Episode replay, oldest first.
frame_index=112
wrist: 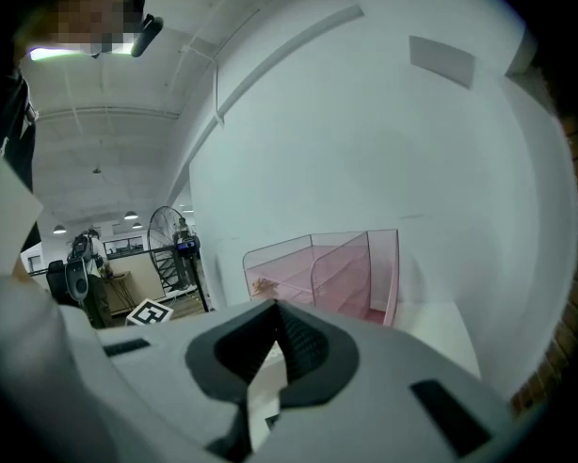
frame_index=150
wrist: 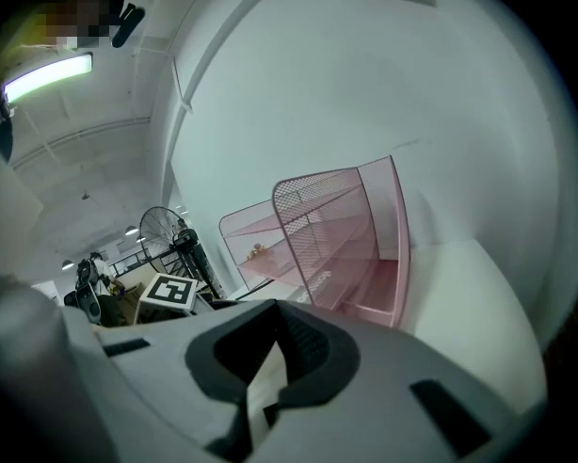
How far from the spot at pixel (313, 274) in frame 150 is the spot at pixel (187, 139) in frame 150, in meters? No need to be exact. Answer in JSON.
{"estimate_m": 1.5}
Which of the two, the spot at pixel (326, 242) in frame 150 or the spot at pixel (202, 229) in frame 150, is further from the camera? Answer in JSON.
{"estimate": "spot at pixel (202, 229) in frame 150"}
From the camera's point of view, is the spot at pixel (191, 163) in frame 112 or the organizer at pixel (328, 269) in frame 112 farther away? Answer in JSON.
{"estimate": "spot at pixel (191, 163) in frame 112"}
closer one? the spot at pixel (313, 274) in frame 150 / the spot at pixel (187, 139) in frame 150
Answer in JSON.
{"estimate": "spot at pixel (313, 274) in frame 150"}
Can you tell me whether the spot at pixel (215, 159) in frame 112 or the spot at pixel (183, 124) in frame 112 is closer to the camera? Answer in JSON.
{"estimate": "spot at pixel (215, 159) in frame 112"}
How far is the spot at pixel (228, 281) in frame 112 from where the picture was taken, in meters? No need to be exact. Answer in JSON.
{"estimate_m": 1.2}
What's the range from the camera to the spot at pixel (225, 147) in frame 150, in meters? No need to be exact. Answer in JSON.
{"estimate_m": 0.7}
